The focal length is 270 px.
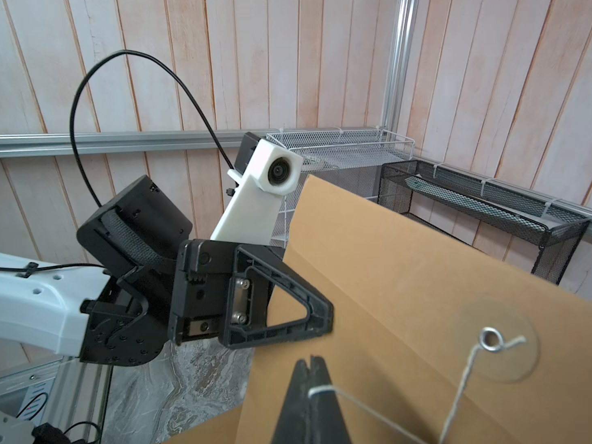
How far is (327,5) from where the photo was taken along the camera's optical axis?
598mm

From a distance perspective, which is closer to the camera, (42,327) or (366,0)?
(42,327)

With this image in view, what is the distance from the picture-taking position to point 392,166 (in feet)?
1.973

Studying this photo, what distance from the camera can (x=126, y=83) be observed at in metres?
0.510

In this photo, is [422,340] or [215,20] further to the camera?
[215,20]

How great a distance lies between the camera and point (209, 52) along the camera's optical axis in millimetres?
544

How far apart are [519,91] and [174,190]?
70.4 cm

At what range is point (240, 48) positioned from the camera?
0.562 meters

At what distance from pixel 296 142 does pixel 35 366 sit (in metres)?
0.706

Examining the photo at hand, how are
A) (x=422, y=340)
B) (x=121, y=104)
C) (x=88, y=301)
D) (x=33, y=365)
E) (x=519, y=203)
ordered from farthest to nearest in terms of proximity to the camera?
(x=33, y=365) → (x=121, y=104) → (x=519, y=203) → (x=88, y=301) → (x=422, y=340)

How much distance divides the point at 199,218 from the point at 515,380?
2.084ft

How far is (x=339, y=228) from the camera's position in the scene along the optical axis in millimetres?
145

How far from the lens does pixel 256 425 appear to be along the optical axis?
0.641 ft

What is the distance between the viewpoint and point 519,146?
1.597 feet

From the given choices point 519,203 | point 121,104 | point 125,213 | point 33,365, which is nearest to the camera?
point 125,213

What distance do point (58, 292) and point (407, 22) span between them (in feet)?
2.652

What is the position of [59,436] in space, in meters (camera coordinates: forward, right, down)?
(0.365, -0.296, 0.253)

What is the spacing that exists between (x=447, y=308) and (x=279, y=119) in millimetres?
603

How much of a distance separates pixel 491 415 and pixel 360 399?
2.31 inches

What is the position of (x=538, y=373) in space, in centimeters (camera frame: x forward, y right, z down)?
(8.0, 7.5, 4.4)

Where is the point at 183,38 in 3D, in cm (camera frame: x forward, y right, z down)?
(52.1, -20.8, -32.1)

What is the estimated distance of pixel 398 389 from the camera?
11.7 cm
